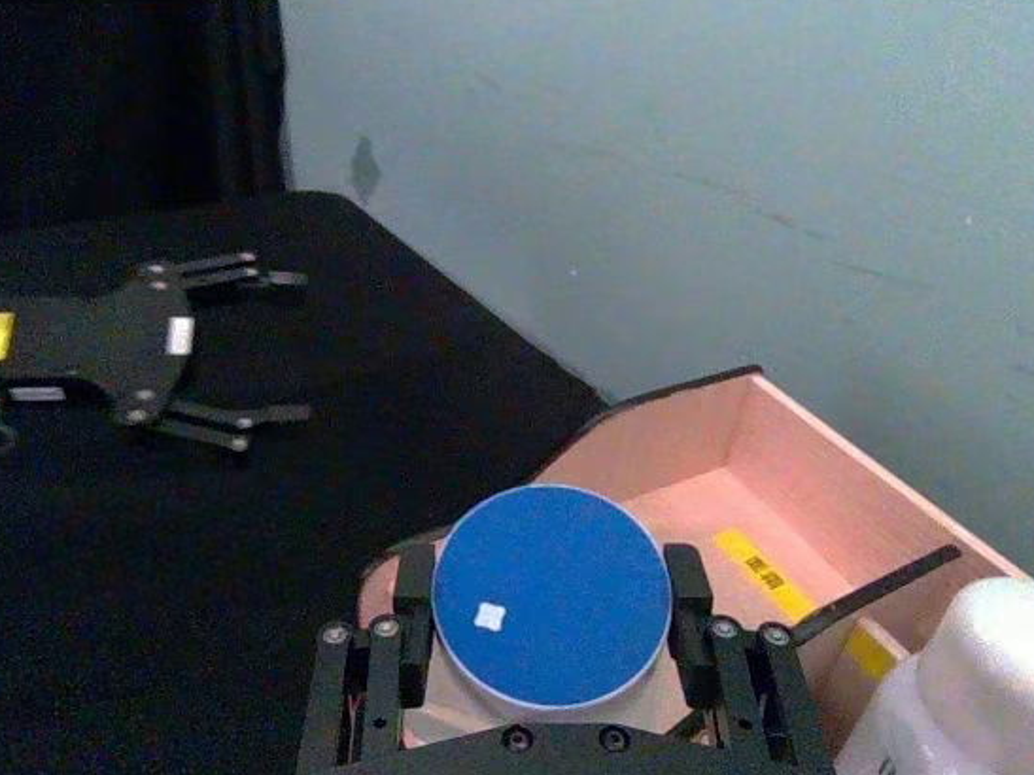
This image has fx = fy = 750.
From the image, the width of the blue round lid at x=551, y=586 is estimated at 4.6 cm.
